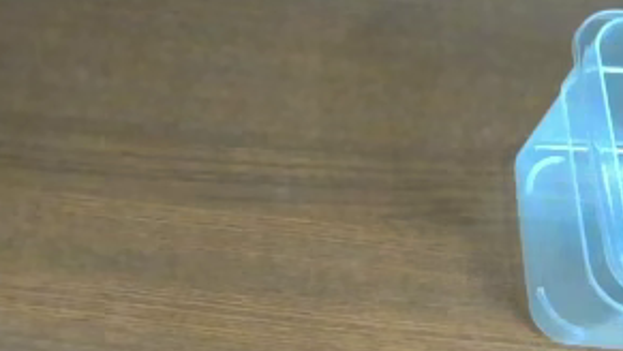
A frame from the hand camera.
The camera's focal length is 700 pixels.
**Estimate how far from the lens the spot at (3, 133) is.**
36.4 cm

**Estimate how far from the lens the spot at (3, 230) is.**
33.8 cm

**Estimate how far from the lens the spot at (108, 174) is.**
36.1 cm

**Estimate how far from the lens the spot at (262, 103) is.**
39.5 cm

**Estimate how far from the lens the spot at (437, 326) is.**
34.7 cm

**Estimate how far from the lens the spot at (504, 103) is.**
41.8 cm

